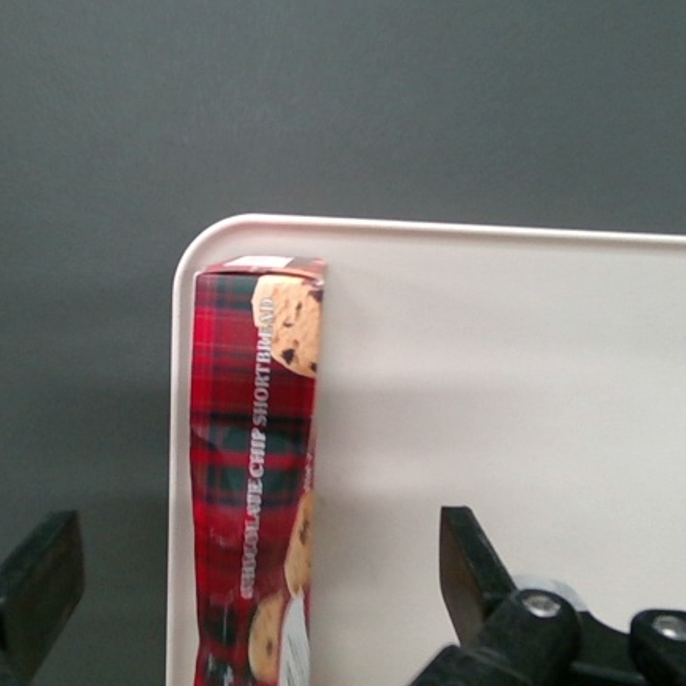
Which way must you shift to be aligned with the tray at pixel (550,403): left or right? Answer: right
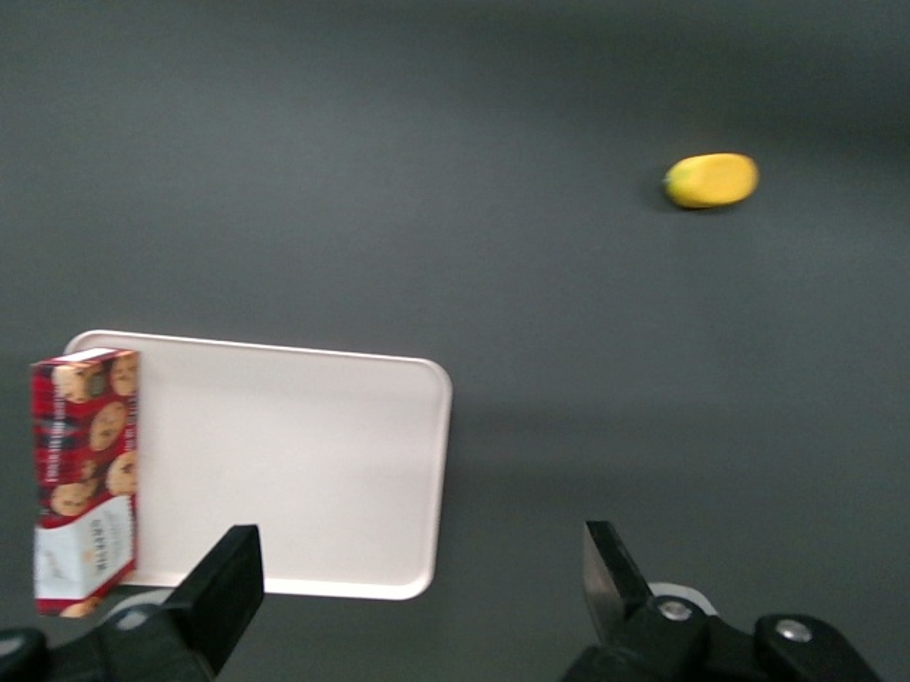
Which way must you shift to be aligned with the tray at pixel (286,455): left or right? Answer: left
